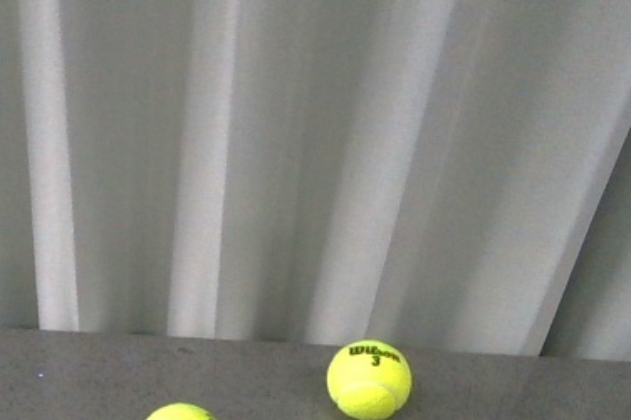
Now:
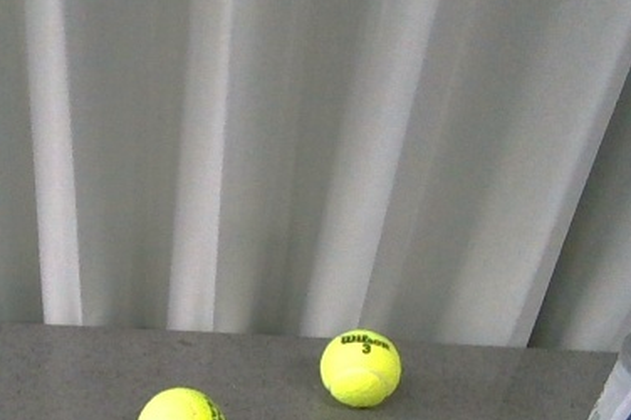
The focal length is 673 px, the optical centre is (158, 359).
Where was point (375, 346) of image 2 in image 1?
[384, 358]
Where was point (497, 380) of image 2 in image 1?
[509, 391]
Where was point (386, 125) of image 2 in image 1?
[398, 125]
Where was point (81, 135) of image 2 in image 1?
[78, 134]
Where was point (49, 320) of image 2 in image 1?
[44, 325]
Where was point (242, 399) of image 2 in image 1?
[245, 411]
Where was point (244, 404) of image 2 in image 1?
[247, 416]
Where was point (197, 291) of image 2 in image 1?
[198, 296]
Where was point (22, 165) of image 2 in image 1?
[16, 164]
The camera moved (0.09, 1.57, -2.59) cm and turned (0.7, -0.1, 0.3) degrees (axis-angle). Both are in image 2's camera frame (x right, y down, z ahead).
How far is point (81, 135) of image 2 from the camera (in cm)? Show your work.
In image 1: (78, 134)
Lens distortion: small
With the camera's turn undone = (78, 134) rotated by (-0.7, 0.1, -0.3) degrees = (78, 144)
Shift in y = 144 − 135 = 9 px, too small to triangulate
Estimated depth ≈ 59.7 cm
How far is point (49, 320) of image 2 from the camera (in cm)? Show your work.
In image 1: (44, 325)
Lens distortion: small
With the camera's turn undone = (44, 325) rotated by (-0.7, 0.1, -0.3) degrees = (45, 334)
Shift in y = 334 − 320 = 14 px
Pixels from centre = 334 − 359 = -25 px
Depth = (focal length × move down − pixels from centre × move ahead) / shift = (673 × 1.57 − (-25) × (-2.59)) / 14 = (1056.61 − 64.75) / 14 = 991.86 / 14 = 70.8 cm
